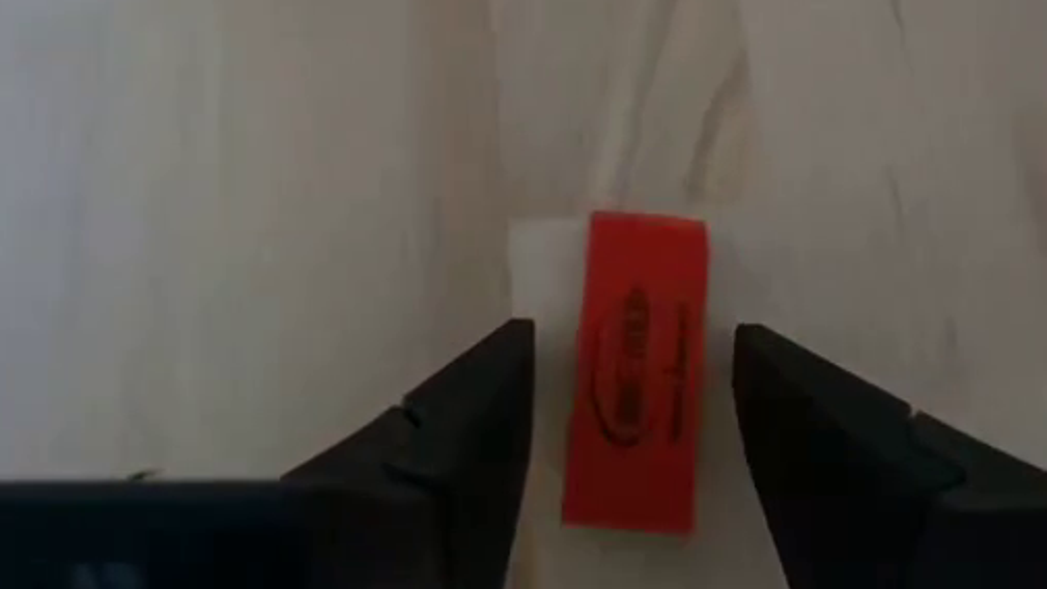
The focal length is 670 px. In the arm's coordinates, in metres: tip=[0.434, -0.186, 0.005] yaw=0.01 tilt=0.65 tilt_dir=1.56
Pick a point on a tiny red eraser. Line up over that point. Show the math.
Tiny red eraser: at (637, 370)
Going straight down, the gripper lands at: (645, 361)
Gap right in the picture ≈ -0.001 m
Gap up in the picture ≈ -0.001 m
Picture right, in the arm's axes = (cos(yaw), sin(yaw)) = (cos(0.01), sin(0.01)) = (1.000, 0.010)
Picture up, in the arm's axes = (-sin(yaw), cos(yaw)) = (-0.010, 1.000)
Move = gap right × picture right + gap up × picture up = -0.001 × (1.000, 0.010) + (-0.001) × (-0.010, 1.000) = (-0.001, -0.001) m
Target = tip + move = (0.434, -0.186) + (-0.001, -0.001) = (0.433, -0.187) m
Length of the move = √((-0.001)² + (-0.001)²) = 0.001 m
Lined up before the move (within 0.02 m)? 0.001 < 0.02, so yes
